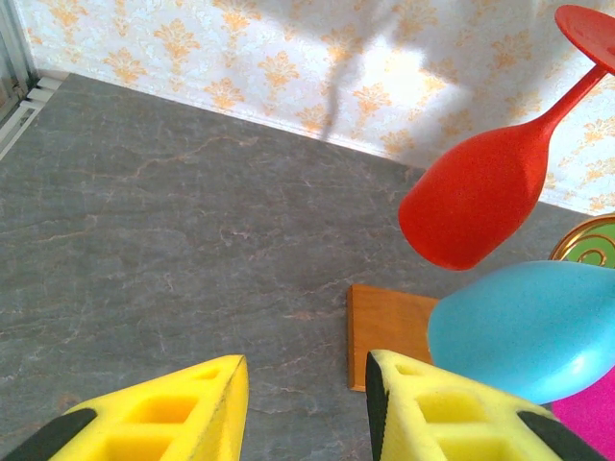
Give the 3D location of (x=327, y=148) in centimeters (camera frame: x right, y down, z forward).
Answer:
(4.0, -13.6, 61.9)

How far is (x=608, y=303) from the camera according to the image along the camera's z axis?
0.176m

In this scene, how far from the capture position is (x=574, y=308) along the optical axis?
18.3cm

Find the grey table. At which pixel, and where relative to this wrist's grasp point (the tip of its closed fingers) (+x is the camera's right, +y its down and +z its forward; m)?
[145, 241], offset (-0.182, -0.023, 0.340)

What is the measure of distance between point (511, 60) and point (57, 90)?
62.9cm

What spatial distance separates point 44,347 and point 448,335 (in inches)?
13.75

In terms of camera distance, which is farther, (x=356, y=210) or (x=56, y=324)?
(x=356, y=210)

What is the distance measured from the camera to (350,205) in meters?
0.562

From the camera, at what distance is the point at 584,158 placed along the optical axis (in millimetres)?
632

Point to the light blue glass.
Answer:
[524,327]

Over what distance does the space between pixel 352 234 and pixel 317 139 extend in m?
0.190

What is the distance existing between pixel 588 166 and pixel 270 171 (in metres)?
0.548

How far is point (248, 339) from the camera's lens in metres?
0.404

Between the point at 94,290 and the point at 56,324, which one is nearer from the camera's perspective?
the point at 56,324

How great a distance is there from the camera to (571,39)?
18.1cm

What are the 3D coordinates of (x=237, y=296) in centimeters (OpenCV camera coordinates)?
(-7.4, 7.4, 42.9)

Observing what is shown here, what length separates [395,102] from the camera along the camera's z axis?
566mm

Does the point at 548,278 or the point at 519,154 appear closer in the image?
the point at 548,278

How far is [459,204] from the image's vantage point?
261mm
